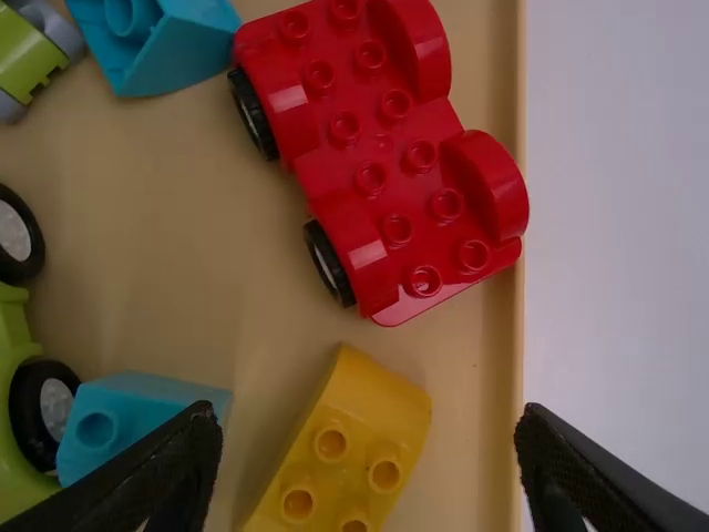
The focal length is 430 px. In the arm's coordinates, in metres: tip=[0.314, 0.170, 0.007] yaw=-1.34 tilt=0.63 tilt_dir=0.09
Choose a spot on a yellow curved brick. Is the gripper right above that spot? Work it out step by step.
Yellow curved brick: at (349, 444)
Going straight down, the gripper lands at: (357, 412)
Error right in the picture ≈ -0.003 m
Error up in the picture ≈ -0.008 m
Picture right, in the arm's axes = (cos(yaw), sin(yaw)) = (cos(-1.34), sin(-1.34)) = (0.229, -0.973)
Picture up, in the arm's axes = (-sin(yaw), cos(yaw)) = (0.973, 0.229)
Move = error right · picture right + error up · picture up = -0.003 · (0.229, -0.973) + (-0.008) · (0.973, 0.229) = (-0.008, 0.001) m
Target = tip + move = (0.314, 0.170) + (-0.008, 0.001) = (0.306, 0.171) m
Distance to move = √((-0.008)² + 0.001²) = 0.008 m
Lined up (within 0.02 m)? 0.008 < 0.02, so yes
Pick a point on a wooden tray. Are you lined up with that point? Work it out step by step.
Wooden tray: at (510, 334)
Going straight down, the gripper lands at: (357, 412)
Error right in the picture ≈ 0.051 m
Error up in the picture ≈ 0.021 m
Picture right, in the arm's axes = (cos(yaw), sin(yaw)) = (cos(-1.34), sin(-1.34)) = (0.229, -0.973)
Picture up, in the arm's axes = (-sin(yaw), cos(yaw)) = (0.973, 0.229)
Move = error right · picture right + error up · picture up = 0.051 · (0.229, -0.973) + 0.021 · (0.973, 0.229) = (0.032, -0.045) m
Target = tip + move = (0.314, 0.170) + (0.032, -0.045) = (0.346, 0.125) m
Distance to move = √(0.032² + (-0.045)²) = 0.055 m
Lined up (within 0.02 m)? 0.055 ≥ 0.02, so no
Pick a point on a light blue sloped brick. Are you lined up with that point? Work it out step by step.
Light blue sloped brick: at (139, 421)
Going straight down, the gripper lands at: (357, 412)
Error right in the picture ≈ -0.051 m
Error up in the picture ≈ 0.001 m
Picture right, in the arm's axes = (cos(yaw), sin(yaw)) = (cos(-1.34), sin(-1.34)) = (0.229, -0.973)
Picture up, in the arm's axes = (-sin(yaw), cos(yaw)) = (0.973, 0.229)
Move = error right · picture right + error up · picture up = -0.051 · (0.229, -0.973) + 0.001 · (0.973, 0.229) = (-0.011, 0.050) m
Target = tip + move = (0.314, 0.170) + (-0.011, 0.050) = (0.303, 0.220) m
Distance to move = √((-0.011)² + 0.050²) = 0.051 m
Lined up (within 0.02 m)? 0.051 ≥ 0.02, so no
